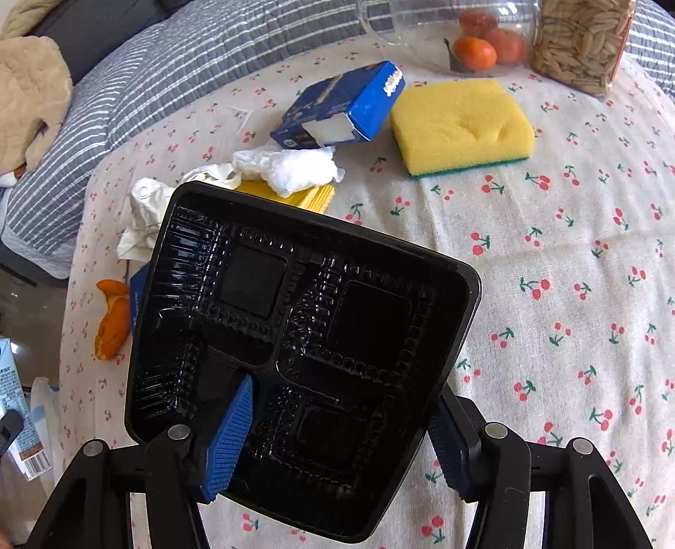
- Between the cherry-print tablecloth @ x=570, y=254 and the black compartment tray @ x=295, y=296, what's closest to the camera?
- The black compartment tray.
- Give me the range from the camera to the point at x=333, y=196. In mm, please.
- 200 millimetres.
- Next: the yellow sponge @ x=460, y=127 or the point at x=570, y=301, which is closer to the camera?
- The point at x=570, y=301.
